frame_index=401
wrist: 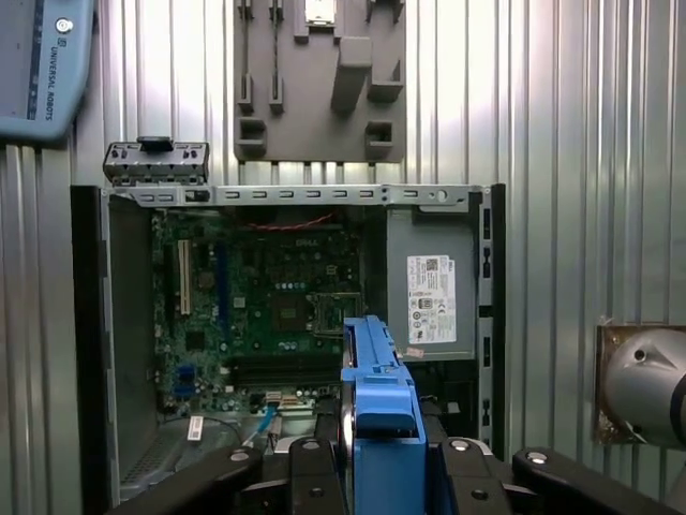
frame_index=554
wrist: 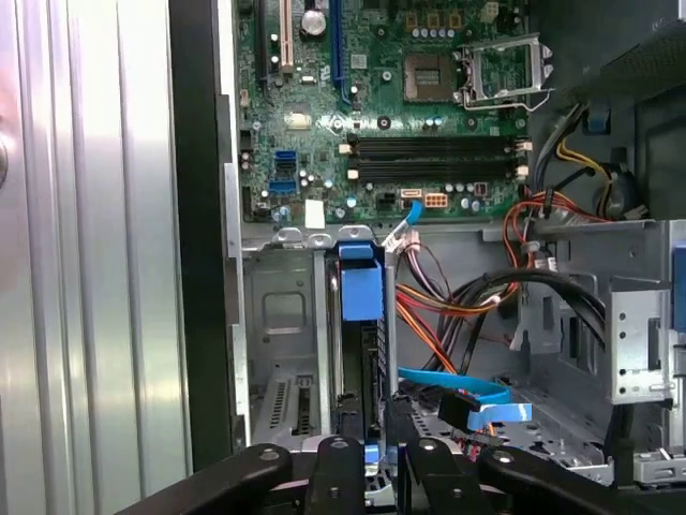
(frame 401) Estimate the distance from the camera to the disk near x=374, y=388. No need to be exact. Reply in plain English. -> It's 13 cm away.
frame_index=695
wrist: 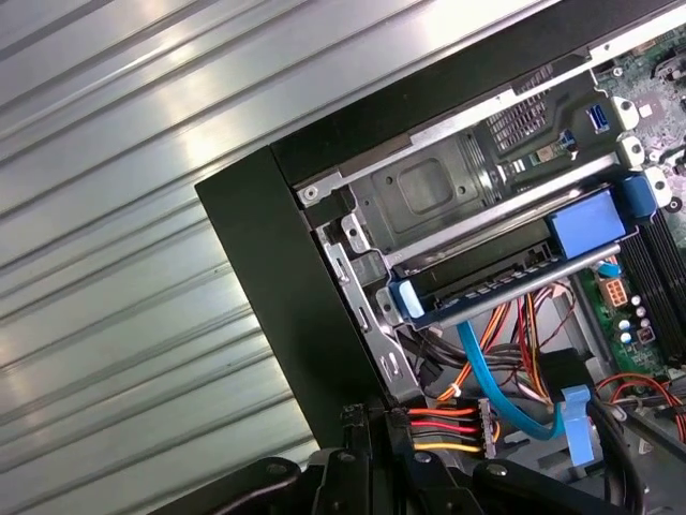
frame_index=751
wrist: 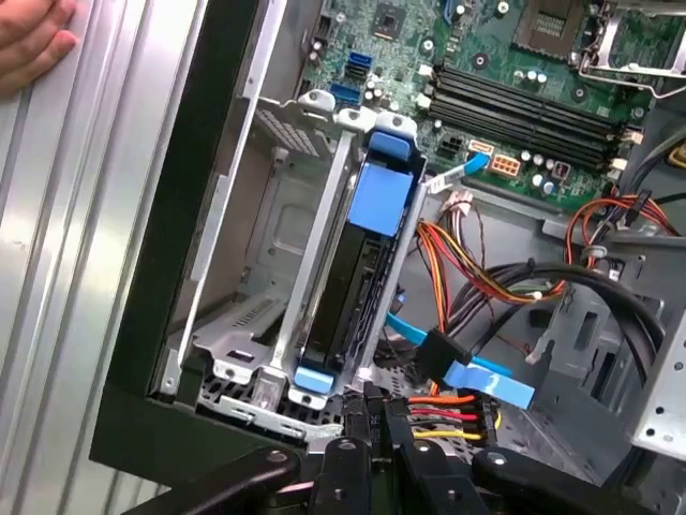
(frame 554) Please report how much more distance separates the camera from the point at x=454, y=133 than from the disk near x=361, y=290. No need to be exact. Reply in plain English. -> Roughly 14 cm.
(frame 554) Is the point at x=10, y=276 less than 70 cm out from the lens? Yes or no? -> yes
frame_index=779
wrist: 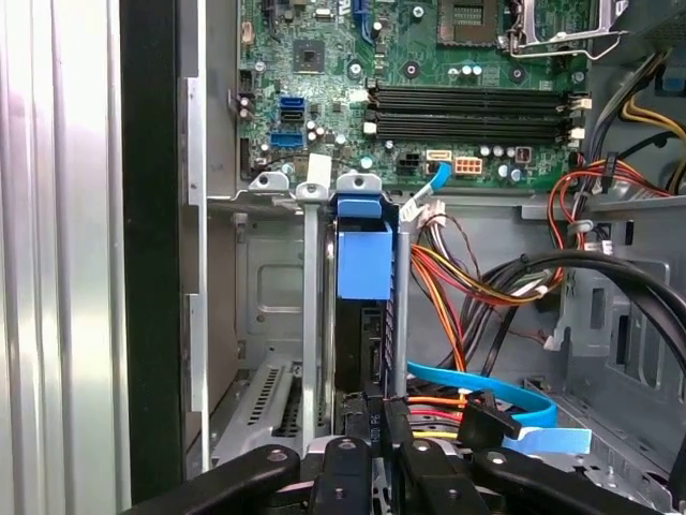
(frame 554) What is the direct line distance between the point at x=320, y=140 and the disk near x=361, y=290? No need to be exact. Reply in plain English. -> About 18 cm, straight-line.
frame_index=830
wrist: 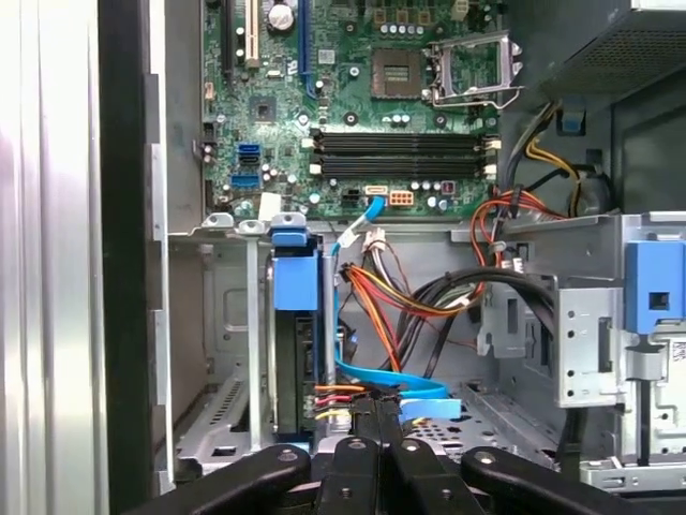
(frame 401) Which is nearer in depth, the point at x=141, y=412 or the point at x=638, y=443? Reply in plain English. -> Going with the point at x=141, y=412.
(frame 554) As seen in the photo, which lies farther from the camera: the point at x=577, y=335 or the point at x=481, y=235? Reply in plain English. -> It would be the point at x=481, y=235.
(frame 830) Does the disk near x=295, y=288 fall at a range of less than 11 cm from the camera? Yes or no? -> no
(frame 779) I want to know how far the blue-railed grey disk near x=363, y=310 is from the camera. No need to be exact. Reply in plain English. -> The depth is 17 cm.
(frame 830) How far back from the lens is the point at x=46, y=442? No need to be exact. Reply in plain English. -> Looks like 19 cm.
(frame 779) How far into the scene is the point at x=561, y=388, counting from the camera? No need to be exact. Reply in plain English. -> Maybe 32 cm.
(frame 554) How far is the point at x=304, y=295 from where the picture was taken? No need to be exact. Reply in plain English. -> It's about 37 cm away.
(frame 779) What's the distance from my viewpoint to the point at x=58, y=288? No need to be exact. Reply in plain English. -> Maybe 32 cm.
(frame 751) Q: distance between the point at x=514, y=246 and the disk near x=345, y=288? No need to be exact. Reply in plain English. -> Roughly 19 cm.
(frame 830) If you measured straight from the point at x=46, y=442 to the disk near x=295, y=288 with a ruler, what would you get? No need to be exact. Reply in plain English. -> My estimate is 13 cm.
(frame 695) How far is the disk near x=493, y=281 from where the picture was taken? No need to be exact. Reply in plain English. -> Depth: 19 cm.
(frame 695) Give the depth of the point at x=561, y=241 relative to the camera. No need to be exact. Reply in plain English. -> Approximately 18 cm.
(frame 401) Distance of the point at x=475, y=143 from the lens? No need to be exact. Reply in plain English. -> 53 cm or so.
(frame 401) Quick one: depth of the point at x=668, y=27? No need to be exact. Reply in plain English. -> Its depth is about 55 cm.
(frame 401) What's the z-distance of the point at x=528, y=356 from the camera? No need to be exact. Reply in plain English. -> Maybe 55 cm.
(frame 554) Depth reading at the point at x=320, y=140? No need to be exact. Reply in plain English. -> 35 cm.
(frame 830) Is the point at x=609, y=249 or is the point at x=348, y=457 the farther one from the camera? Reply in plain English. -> The point at x=609, y=249.
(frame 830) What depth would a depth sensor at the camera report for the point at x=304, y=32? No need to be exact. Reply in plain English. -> Around 34 cm.
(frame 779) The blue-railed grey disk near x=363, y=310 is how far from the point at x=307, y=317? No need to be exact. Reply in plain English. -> About 2 cm.
